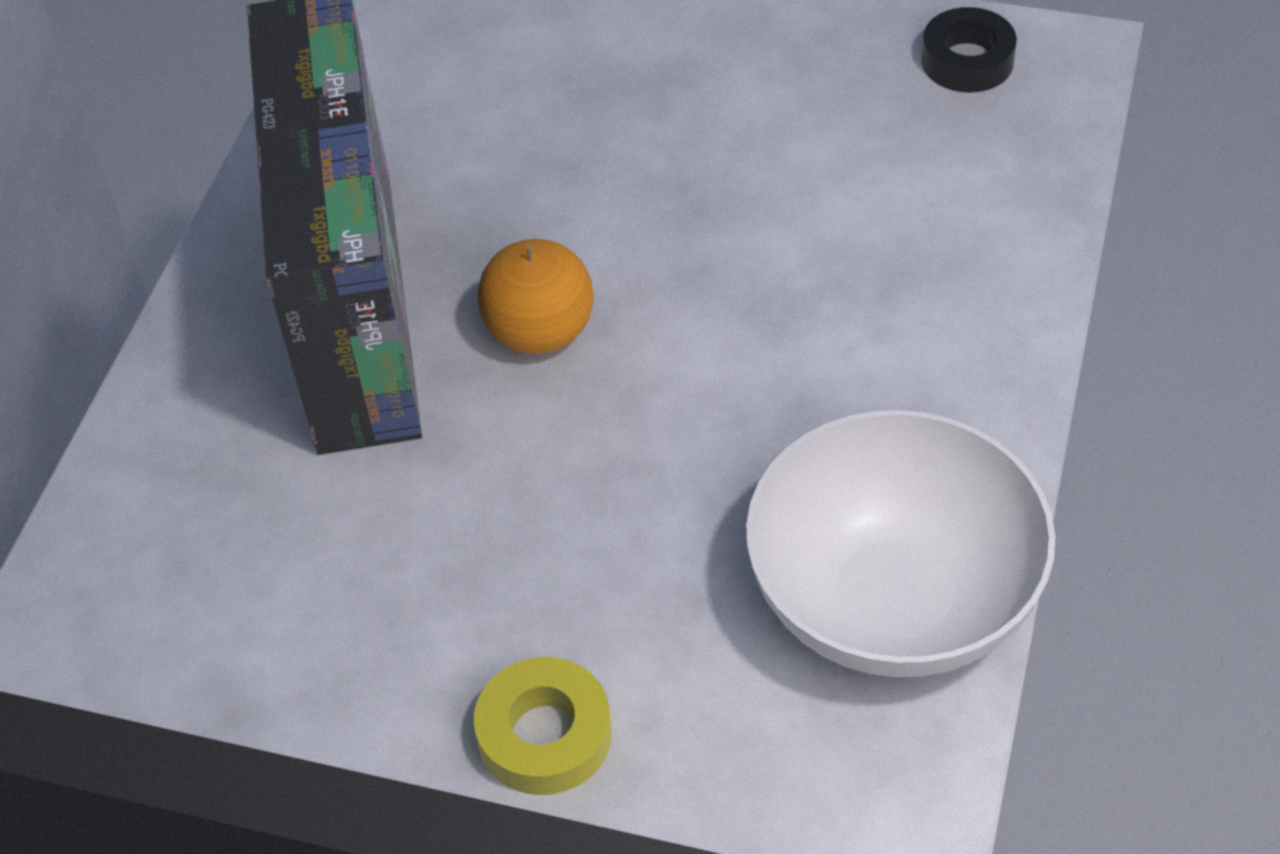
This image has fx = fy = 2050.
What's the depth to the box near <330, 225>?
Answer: It's about 101.9 cm away.
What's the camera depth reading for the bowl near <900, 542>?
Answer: Approximately 105.5 cm.
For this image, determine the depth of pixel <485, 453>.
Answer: The depth is 110.9 cm.
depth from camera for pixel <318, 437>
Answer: Around 110.1 cm.
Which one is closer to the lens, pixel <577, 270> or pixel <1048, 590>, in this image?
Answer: Pixel <577, 270> is the nearer one.
